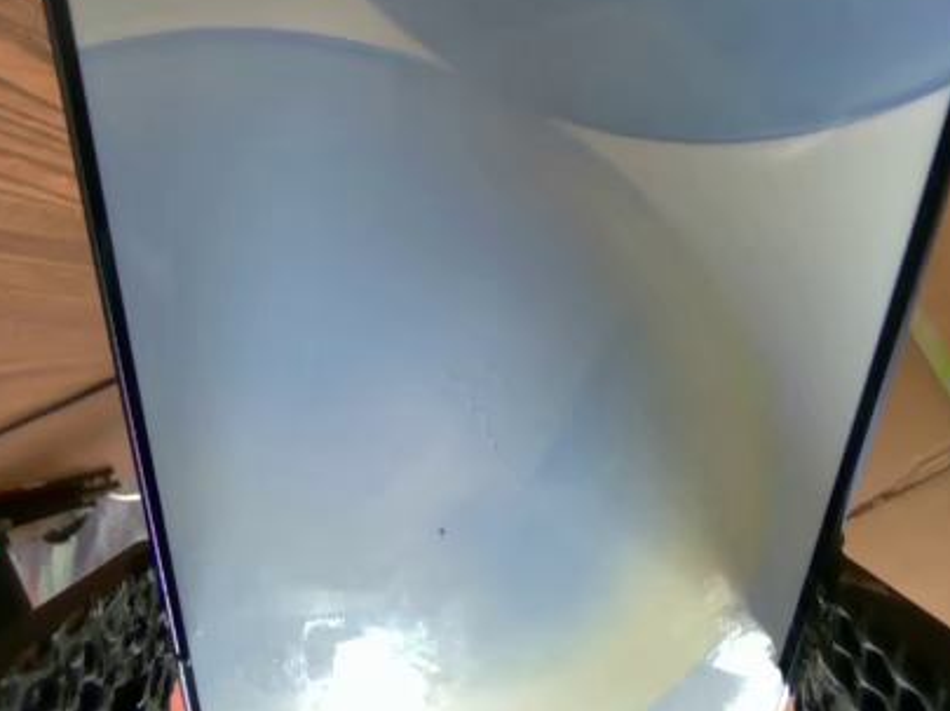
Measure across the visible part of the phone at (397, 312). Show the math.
Physical span ≈ 7.6 cm
Edges: (109, 312), (906, 312)
Span in pixels = 906 - 109 = 797 px
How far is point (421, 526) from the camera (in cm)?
8.4
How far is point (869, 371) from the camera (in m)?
0.07
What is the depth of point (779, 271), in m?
0.07
